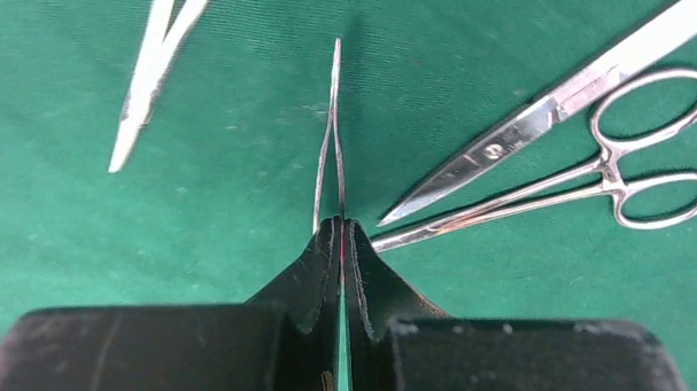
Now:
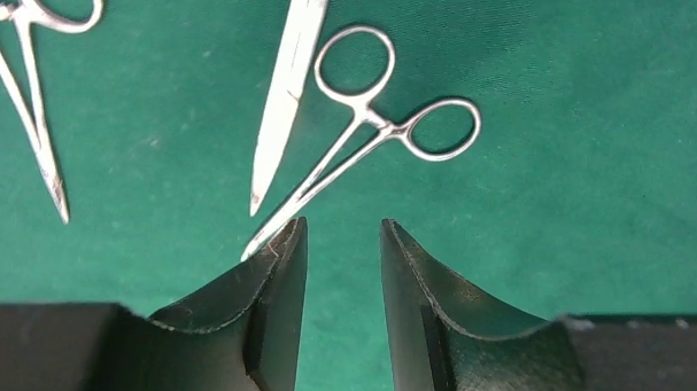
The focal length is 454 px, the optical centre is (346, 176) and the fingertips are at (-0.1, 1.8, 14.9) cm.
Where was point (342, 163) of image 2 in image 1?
[524, 202]
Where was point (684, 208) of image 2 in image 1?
out of view
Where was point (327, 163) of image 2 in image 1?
[513, 198]
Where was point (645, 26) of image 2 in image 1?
out of view
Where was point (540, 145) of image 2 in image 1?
out of view
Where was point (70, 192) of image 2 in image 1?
[146, 136]
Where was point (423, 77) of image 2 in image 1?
[695, 146]
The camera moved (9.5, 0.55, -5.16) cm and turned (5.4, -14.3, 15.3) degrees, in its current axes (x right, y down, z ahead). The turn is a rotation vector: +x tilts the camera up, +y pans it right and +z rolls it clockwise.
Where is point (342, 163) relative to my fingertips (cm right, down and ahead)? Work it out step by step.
Match in image 1: (524, 202)
Lens distortion: small
Corrected for the turn = (524, 202) rotated by (-5.4, 14.3, -15.3) degrees = (679, 180)
Shift in x = 679 − 342 = 337 px
Pixels from centre = 679 − 346 = 333 px
Depth = (focal length × move right − pixels from centre × move ahead) ÷ shift = (454 × 9.5 − 333 × (-5.16)) ÷ 337 = (4313 − (-1718.28)) ÷ 337 = 6031.28 ÷ 337 = 17.9 cm
Right of the camera = (x − centre x) × depth ÷ focal length = (342 − 346) × 17.9 ÷ 454 = -0.2 cm
Down from the camera = (y − centre y) × depth ÷ focal length = (163 − 176) × 17.9 ÷ 454 = -0.5 cm
From the fingertips = (right, down, depth) − fingertips = (-0.2, -0.5, 17.9) − (-0.1, 1.8, 14.9) = (-0.1, -2.3, 3.0) cm
Between the fingers? no
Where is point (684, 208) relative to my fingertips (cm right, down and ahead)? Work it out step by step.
Match in image 1: out of view, so can't triangulate
Depth ≈ 18.4 cm
Right of the camera ≈ 14.0 cm
Down from the camera ≈ 1.3 cm
From the fingertips = (right, down, depth) − fingertips = (14.0, 1.3, 18.4) − (-0.1, 1.8, 14.9) = (14.1, -0.5, 3.5) cm
Between the fingers? no
